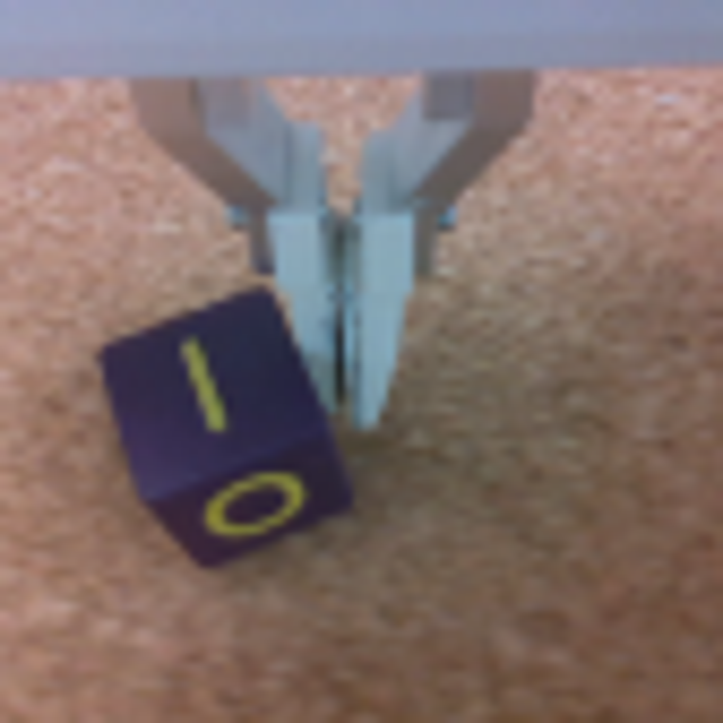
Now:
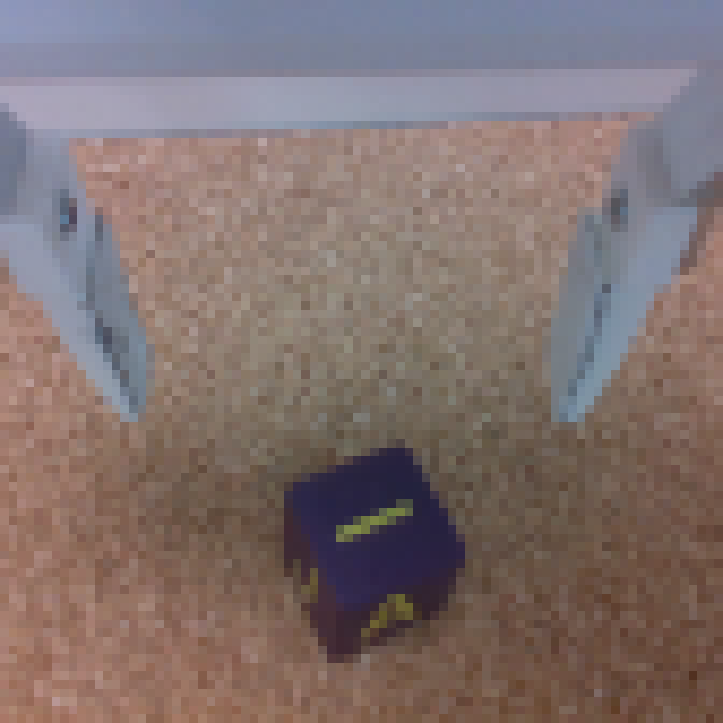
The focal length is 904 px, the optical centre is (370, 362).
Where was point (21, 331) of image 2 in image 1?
out of view
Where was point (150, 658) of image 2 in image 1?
out of view
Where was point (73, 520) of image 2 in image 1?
out of view
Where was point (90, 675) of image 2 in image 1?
out of view
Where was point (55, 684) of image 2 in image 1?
out of view
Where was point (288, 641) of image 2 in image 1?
out of view
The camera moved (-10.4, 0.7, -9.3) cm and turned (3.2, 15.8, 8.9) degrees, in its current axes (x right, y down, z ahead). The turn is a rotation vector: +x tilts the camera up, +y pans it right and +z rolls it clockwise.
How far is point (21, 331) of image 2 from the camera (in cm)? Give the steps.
In image 1: out of view, so can't triangulate
Depth by eye ≈ 28.6 cm
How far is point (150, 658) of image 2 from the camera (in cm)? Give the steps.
In image 1: out of view, so can't triangulate
Depth by eye ≈ 23.0 cm
